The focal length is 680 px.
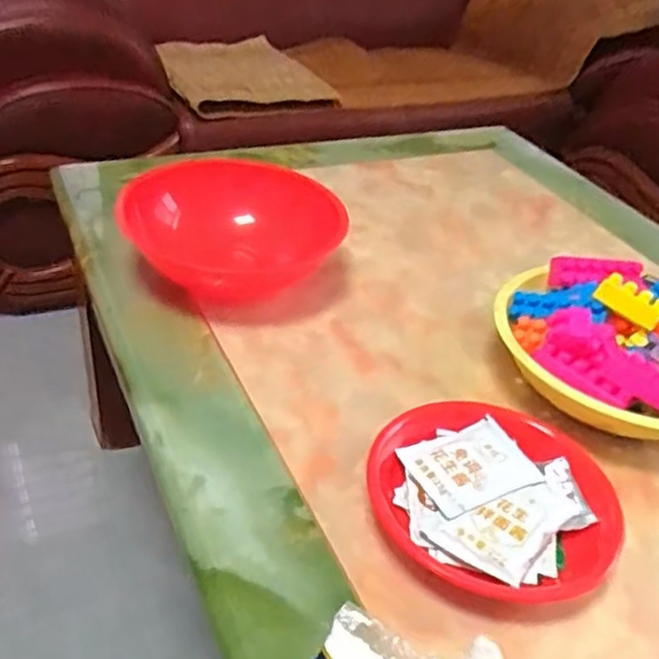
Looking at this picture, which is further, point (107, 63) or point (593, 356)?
point (107, 63)

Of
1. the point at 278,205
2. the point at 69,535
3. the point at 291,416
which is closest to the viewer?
the point at 291,416

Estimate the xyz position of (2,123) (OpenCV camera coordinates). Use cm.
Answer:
(-62.0, -38.4, 127.7)

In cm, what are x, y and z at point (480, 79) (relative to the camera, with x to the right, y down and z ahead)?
(35.2, -59.1, 177.8)

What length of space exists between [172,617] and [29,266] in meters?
0.842

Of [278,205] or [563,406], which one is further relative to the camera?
[278,205]

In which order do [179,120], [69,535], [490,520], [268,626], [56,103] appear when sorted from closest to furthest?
[268,626], [490,520], [69,535], [56,103], [179,120]

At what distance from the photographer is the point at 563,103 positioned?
71.36 inches

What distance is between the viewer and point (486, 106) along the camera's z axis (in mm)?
1737

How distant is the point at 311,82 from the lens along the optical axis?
155.9 centimetres

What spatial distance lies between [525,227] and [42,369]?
3.027 ft

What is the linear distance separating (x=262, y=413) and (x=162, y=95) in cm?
98.7

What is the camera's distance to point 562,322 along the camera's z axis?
65.0cm

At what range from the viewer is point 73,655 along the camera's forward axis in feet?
2.932

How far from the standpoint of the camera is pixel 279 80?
150.4 cm

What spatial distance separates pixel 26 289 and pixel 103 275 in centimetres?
78.7

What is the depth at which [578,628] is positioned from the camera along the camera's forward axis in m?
0.489

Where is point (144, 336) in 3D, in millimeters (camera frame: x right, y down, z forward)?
(-195, 8, 701)

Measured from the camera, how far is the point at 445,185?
3.522ft

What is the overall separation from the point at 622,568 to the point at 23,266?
1269 millimetres

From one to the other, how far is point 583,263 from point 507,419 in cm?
23.2

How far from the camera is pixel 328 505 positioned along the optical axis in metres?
0.550
